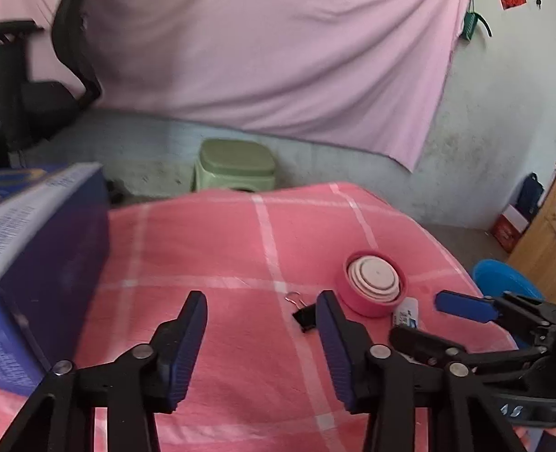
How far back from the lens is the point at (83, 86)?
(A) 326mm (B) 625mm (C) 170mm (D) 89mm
(B) 625mm
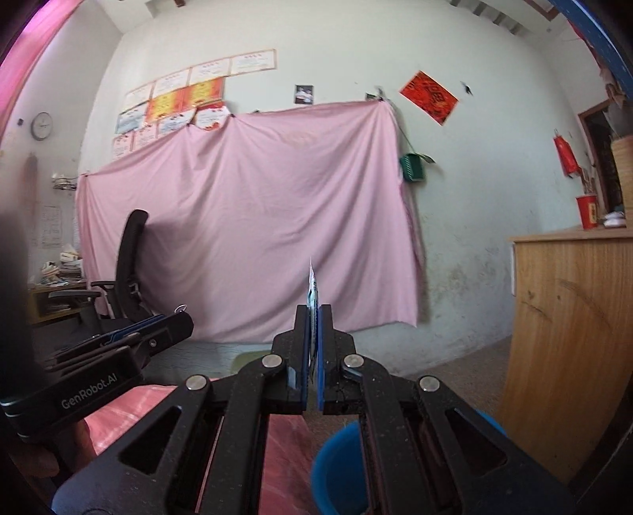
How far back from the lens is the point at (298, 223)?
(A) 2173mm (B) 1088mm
(B) 1088mm
